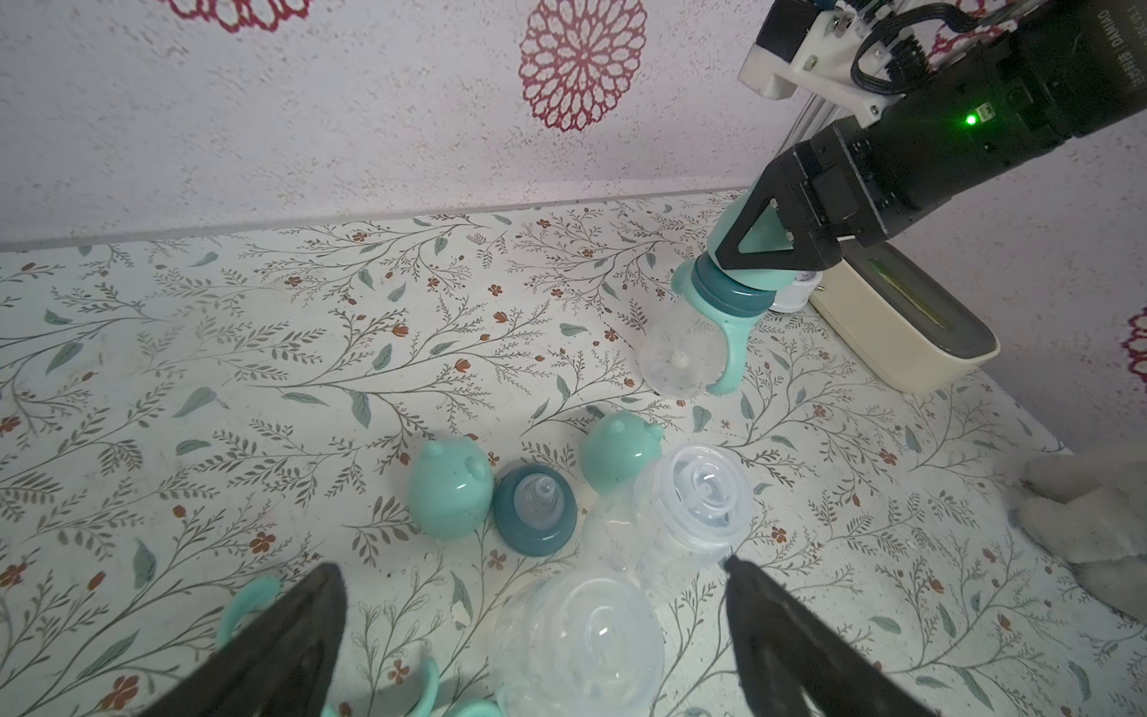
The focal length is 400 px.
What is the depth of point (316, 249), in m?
0.444
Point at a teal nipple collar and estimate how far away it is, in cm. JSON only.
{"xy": [535, 506], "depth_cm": 29.3}
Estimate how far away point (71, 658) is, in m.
0.231
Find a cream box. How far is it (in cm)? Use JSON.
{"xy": [900, 330], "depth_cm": 45.7}
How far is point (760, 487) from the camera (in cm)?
37.1
